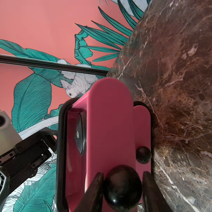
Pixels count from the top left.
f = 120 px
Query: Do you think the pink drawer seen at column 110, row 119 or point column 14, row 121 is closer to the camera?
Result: pink drawer seen at column 110, row 119
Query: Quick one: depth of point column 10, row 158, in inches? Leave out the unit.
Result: 10
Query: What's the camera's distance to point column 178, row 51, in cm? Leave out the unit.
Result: 18
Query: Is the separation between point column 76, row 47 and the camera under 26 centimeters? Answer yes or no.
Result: no
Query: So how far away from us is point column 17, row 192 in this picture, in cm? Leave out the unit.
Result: 72
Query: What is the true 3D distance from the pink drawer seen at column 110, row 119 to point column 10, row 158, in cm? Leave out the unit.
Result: 25
